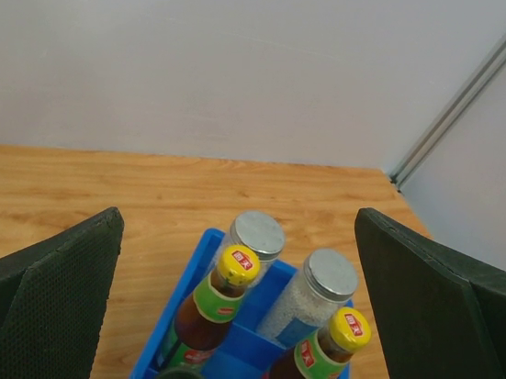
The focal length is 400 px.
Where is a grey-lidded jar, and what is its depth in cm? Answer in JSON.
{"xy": [320, 287], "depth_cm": 38.6}
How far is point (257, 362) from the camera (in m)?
0.448
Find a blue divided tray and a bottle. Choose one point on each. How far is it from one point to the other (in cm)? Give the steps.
Blue divided tray: pixel (248, 353), depth: about 44.4 cm
Bottle: pixel (210, 306), depth: about 32.9 cm
Gap in the image plane: about 10.1 cm
Depth gap = 44.4 - 32.9 = 11.5 cm
Straight-line distance = sqrt(gap in the image plane^2 + depth gap^2) = sqrt(10.1^2 + 11.5^2) = 15.3 cm
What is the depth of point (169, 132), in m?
0.648
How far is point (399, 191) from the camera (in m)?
0.942
